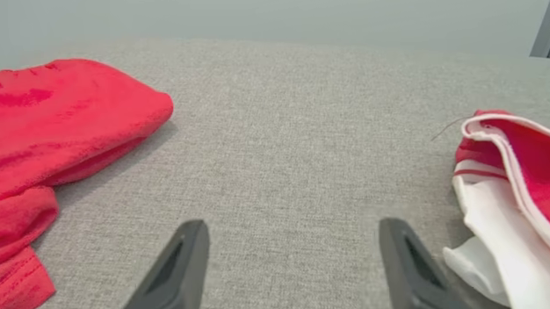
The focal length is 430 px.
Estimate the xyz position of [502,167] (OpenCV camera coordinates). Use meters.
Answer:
(0.105, 0.006, 0.194)

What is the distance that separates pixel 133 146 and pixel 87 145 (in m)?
0.04

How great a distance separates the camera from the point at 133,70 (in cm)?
37.7

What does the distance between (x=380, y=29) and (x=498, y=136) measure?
51.6 cm

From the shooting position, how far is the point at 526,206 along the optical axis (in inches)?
6.27

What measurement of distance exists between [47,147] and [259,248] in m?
0.12

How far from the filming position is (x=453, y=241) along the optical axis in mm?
198

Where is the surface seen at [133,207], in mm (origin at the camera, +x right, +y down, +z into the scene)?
(-72, 28, 227)

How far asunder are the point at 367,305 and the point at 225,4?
1.943 feet

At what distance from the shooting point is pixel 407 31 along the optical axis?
2.178ft

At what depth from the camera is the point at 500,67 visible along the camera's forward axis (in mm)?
365

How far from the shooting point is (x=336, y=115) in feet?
0.96

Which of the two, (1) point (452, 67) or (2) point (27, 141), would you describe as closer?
(2) point (27, 141)

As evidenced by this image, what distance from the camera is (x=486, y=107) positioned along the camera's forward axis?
11.62 inches

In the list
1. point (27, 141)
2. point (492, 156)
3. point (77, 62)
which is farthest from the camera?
point (77, 62)

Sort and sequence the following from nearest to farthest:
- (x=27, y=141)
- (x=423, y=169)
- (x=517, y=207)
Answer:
(x=517, y=207)
(x=27, y=141)
(x=423, y=169)

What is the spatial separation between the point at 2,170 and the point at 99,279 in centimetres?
7.1

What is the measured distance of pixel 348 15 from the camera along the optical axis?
2.174ft

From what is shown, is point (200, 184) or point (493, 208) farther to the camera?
point (200, 184)

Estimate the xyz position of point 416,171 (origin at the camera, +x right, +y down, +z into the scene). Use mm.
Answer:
(80, 10, 240)

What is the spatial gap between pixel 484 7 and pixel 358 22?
18.7cm

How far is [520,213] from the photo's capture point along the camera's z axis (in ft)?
0.55

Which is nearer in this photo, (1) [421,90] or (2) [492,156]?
(2) [492,156]
